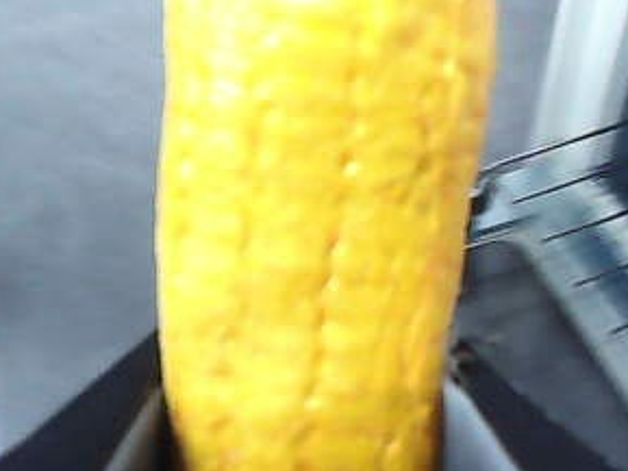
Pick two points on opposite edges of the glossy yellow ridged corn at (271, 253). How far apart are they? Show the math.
Physical size ≈ 3.3 cm
Endpoints: (156, 249), (462, 261)
Apparent size = √((462 - 156)² + (261 - 249)²) = 306 px
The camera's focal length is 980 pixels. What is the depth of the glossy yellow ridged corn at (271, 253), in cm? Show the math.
Distance = focal length × physical size / apparent size = 980 × 3.3 / 306 = 10.6 cm
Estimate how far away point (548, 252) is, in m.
0.461
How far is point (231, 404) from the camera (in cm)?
10.2
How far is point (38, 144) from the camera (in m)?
0.518
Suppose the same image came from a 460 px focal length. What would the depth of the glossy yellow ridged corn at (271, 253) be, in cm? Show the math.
Distance = focal length × physical size / apparent size = 460 × 3.3 / 306 = 5.0 cm
